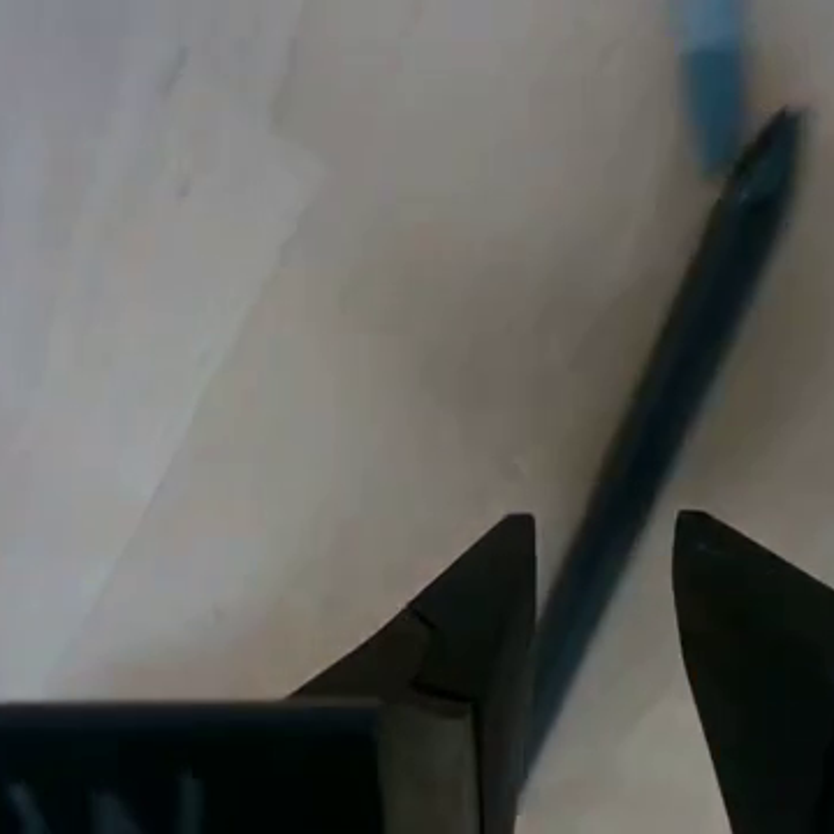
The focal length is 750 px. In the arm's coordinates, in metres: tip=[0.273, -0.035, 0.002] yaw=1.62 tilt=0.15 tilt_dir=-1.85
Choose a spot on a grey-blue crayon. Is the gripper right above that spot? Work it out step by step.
Grey-blue crayon: at (710, 72)
Going straight down, the gripper lands at: (610, 491)
Gap right in the picture ≈ 0.013 m
Gap up in the picture ≈ 0.066 m
Picture right, in the arm's axes = (cos(yaw), sin(yaw)) = (cos(1.62), sin(1.62)) = (-0.049, 0.999)
Picture up, in the arm's axes = (-sin(yaw), cos(yaw)) = (-0.999, -0.049)
Move = gap right × picture right + gap up × picture up = 0.013 × (-0.049, 0.999) + 0.066 × (-0.999, -0.049) = (-0.067, 0.010) m
New position = tip + move = (0.273, -0.035) + (-0.067, 0.010) = (0.206, -0.025) m
Length of the move = √((-0.067)² + 0.010²) = 0.068 m
Lined up (within 0.02 m)? 0.068 ≥ 0.02, so no
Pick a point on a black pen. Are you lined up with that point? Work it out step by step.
Black pen: at (677, 348)
Going straight down, the gripper lands at: (610, 491)
Gap right in the picture ≈ 0.010 m
Gap up in the picture ≈ 0.026 m
Picture right, in the arm's axes = (cos(yaw), sin(yaw)) = (cos(1.62), sin(1.62)) = (-0.049, 0.999)
Picture up, in the arm's axes = (-sin(yaw), cos(yaw)) = (-0.999, -0.049)
Move = gap right × picture right + gap up × picture up = 0.010 × (-0.049, 0.999) + 0.026 × (-0.999, -0.049) = (-0.026, 0.009) m
New position = tip + move = (0.273, -0.035) + (-0.026, 0.009) = (0.247, -0.026) m
Length of the move = √((-0.026)² + 0.009²) = 0.028 m
Lined up (within 0.02 m)? 0.028 ≥ 0.02, so no
